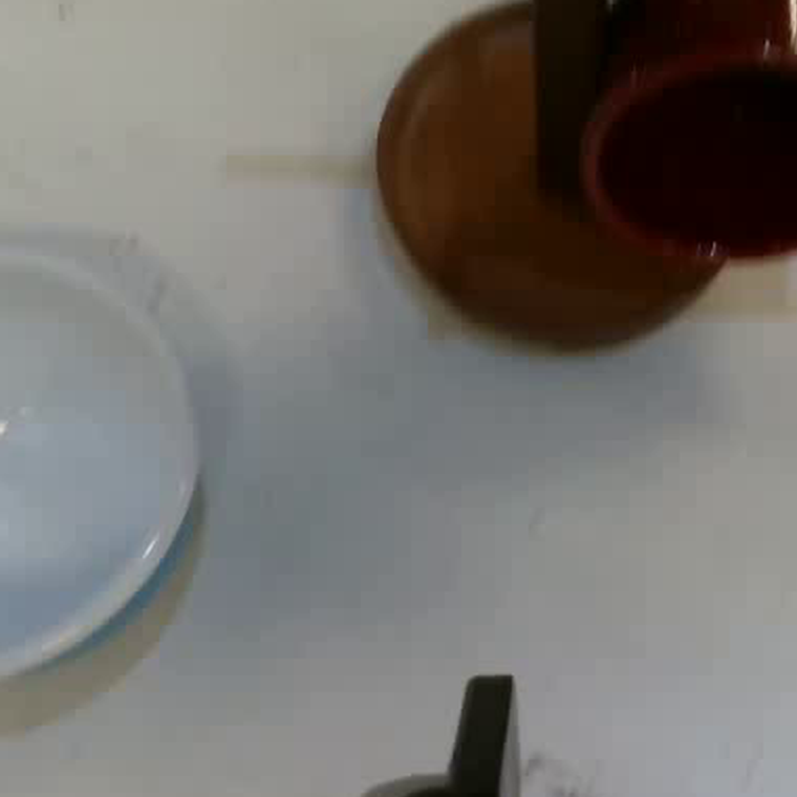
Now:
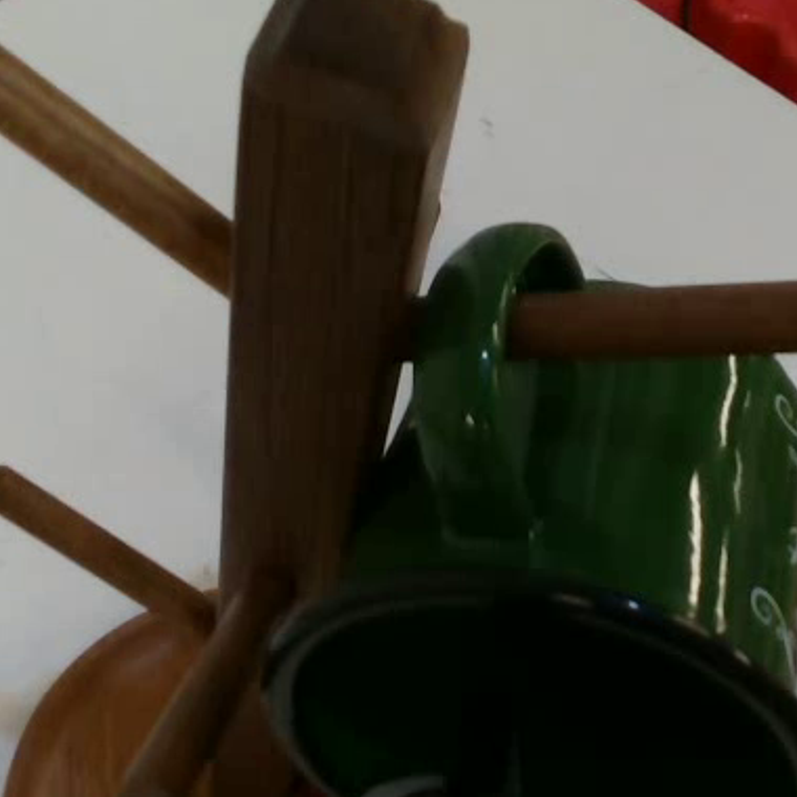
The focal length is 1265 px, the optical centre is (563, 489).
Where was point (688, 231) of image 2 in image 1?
out of view
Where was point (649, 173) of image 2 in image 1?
out of view
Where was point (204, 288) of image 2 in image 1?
out of view
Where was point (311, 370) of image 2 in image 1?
out of view
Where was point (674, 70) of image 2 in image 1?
out of view
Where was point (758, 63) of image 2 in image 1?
out of view
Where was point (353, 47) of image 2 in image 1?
out of view
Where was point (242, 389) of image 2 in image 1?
out of view
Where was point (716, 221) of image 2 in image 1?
out of view
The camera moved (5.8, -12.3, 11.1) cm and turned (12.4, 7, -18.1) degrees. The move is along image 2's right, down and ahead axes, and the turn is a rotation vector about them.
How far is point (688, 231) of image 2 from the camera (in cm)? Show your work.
In image 1: out of view, so can't triangulate
Depth ≈ 59.7 cm
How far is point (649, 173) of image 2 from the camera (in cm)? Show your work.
In image 1: out of view, so can't triangulate
Depth ≈ 61.2 cm
